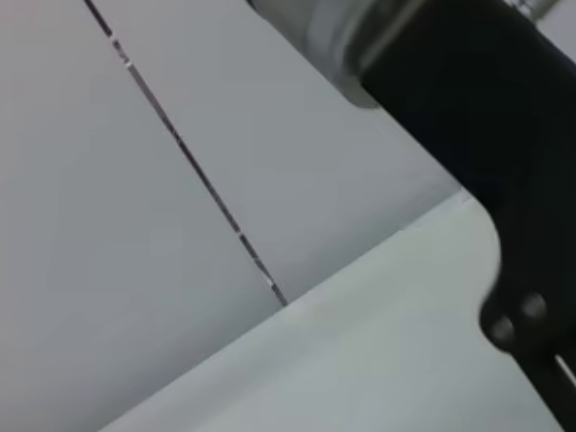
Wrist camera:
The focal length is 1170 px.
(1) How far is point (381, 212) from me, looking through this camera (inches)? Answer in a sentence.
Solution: The distance from the camera to point (381, 212) comes out to 36.7 in.
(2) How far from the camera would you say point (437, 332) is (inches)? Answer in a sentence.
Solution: Relative to the camera, point (437, 332) sits at a depth of 27.9 in.
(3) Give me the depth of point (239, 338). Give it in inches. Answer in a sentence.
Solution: Along the camera's viewing axis, point (239, 338) is 36.5 in out.
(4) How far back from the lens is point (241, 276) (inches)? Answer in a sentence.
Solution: As far as I can tell, point (241, 276) is 36.2 in from the camera.
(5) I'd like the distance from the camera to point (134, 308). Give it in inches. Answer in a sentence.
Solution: The camera is separated from point (134, 308) by 35.4 in.
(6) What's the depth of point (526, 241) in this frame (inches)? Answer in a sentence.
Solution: The distance from the camera to point (526, 241) comes out to 12.5 in.
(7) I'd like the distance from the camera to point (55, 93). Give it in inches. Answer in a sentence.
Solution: Looking through the camera, point (55, 93) is about 34.1 in away.
